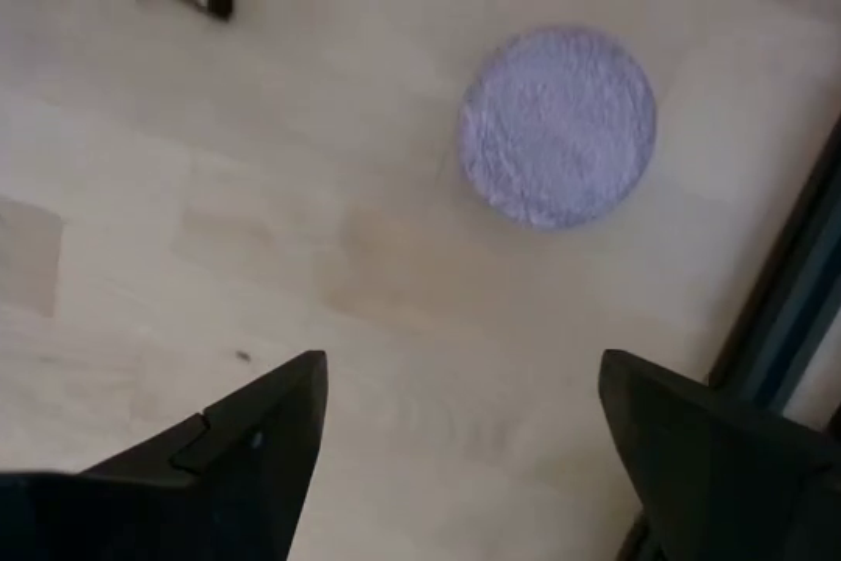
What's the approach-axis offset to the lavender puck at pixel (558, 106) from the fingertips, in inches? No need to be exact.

3 inches.

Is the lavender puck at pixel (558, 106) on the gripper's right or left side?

Right.

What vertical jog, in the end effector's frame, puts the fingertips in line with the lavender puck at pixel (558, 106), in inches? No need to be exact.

2 inches up.

